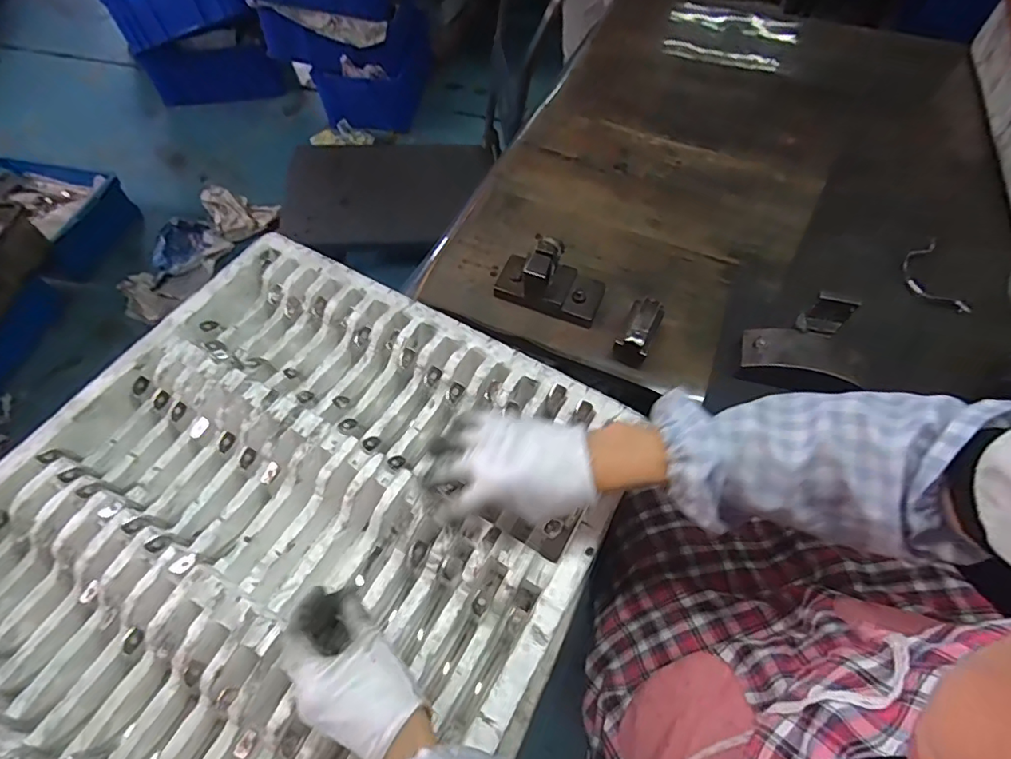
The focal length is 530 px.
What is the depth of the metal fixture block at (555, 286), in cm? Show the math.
Edges: (507, 261), (604, 295)
Actual size ≈ 13.0 cm
Apparent size = √((604 − 507)² + (295 − 261)²) = 103 px
Depth = focal length × actual size ÷ apparent size = 530 × 13.0 ÷ 103 = 66.9 cm
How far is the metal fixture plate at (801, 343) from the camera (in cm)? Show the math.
Edges: (739, 364), (863, 364)
Actual size ≈ 13.4 cm
Apparent size = 863 − 739 = 124 px
Depth = focal length × actual size ÷ apparent size = 530 × 13.4 ÷ 124 = 57.3 cm
